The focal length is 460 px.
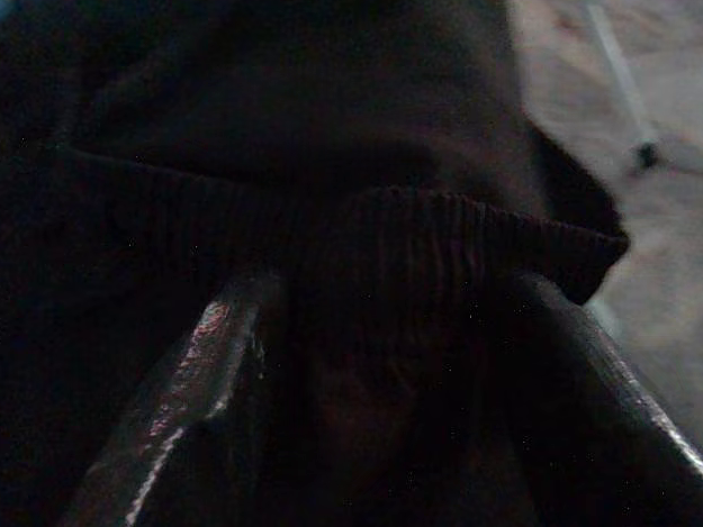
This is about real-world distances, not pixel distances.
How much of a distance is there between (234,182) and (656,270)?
650mm

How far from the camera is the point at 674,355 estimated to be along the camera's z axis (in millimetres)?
551

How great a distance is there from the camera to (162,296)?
11.0 cm

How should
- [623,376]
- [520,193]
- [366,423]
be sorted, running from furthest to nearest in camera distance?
1. [520,193]
2. [366,423]
3. [623,376]

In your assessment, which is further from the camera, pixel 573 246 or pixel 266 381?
pixel 573 246

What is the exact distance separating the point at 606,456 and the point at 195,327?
2.37 inches

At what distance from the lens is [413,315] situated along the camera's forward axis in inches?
3.65

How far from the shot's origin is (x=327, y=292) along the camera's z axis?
0.093m

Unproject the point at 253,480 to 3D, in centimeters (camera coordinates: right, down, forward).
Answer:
(-1.5, 3.3, 7.0)

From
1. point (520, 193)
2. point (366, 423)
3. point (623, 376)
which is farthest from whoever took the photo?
point (520, 193)

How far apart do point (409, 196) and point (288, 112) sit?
0.129 feet

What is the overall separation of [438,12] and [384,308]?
7.9 cm

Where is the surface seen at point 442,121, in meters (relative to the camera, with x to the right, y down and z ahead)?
(0.021, -0.033, 0.106)

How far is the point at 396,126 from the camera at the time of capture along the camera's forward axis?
4.07 inches

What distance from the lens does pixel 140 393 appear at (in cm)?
6.1

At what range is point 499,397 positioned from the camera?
0.301 feet

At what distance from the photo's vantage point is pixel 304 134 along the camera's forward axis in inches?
4.17

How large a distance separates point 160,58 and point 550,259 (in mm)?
115

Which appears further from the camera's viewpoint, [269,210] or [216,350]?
[269,210]

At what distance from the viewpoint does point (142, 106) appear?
4.76 inches

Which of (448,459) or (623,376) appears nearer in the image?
(623,376)

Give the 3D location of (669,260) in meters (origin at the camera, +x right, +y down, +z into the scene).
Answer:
(0.417, -0.004, 0.592)
